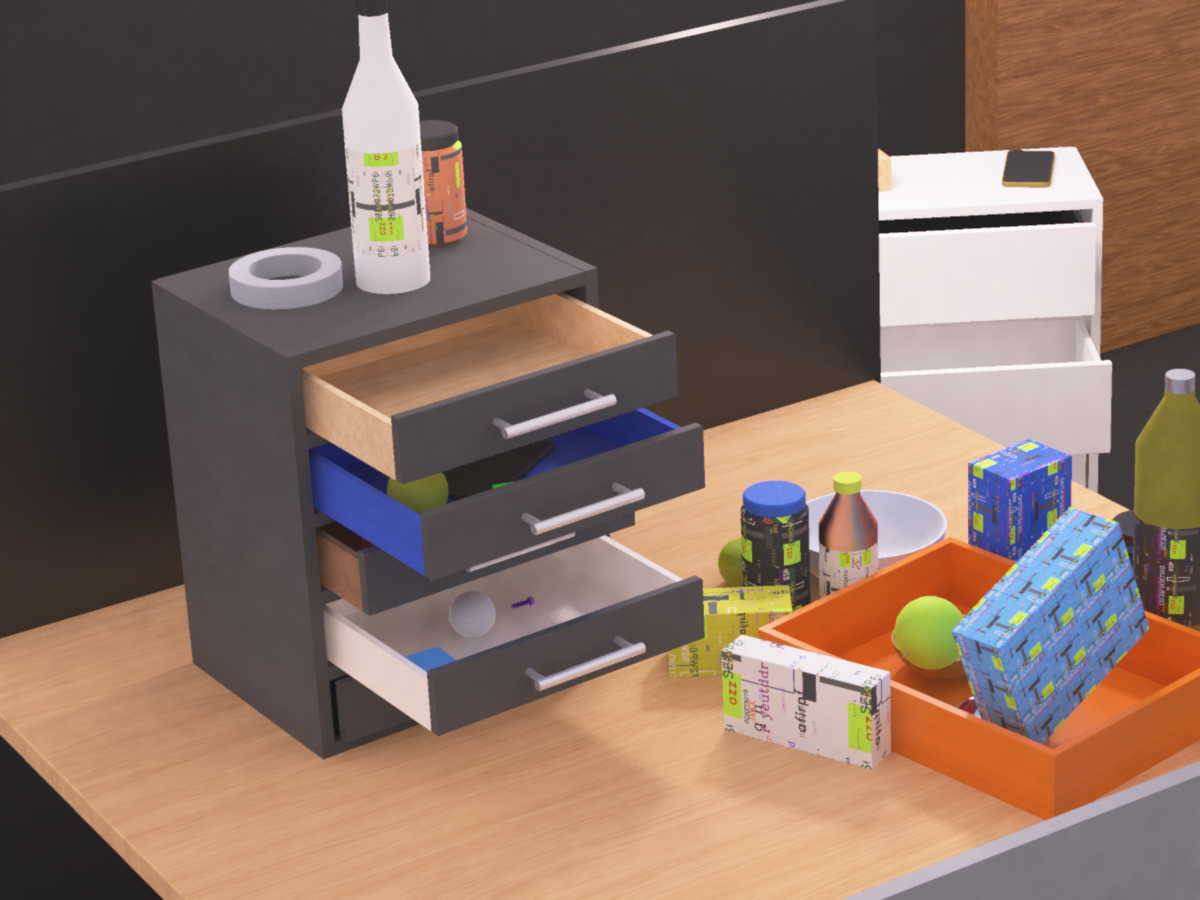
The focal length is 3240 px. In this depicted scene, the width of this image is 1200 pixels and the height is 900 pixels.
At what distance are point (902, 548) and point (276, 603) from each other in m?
0.773

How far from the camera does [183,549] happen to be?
3.471 meters

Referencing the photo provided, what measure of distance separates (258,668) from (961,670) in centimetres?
73.5

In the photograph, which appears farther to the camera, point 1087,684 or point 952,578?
point 952,578

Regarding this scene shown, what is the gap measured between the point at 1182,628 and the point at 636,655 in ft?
1.868

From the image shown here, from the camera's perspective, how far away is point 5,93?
6281mm

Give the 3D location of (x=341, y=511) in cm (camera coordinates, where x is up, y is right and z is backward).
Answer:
(-6.1, -25.5, -318.8)

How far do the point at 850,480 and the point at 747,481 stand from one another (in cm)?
45.5

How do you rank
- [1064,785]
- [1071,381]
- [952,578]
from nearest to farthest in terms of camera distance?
[1064,785], [952,578], [1071,381]

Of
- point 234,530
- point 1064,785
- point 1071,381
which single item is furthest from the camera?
point 1071,381

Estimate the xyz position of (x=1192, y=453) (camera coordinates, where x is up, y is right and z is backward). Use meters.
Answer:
(-0.004, 0.611, -3.340)

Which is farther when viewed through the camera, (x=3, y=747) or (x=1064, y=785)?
(x=3, y=747)

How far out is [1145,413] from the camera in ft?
19.430

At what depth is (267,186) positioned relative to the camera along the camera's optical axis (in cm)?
360.5

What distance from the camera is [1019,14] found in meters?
5.806

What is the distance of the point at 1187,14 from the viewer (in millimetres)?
6023

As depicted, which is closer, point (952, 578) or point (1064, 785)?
point (1064, 785)

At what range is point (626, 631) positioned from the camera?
10.640ft

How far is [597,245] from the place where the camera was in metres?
3.873

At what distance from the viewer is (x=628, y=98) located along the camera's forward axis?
3.828 metres

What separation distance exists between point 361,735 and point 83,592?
0.484 meters

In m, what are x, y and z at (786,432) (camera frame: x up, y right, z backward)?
(0.022, 0.232, -4.034)

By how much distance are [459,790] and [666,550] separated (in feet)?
1.904
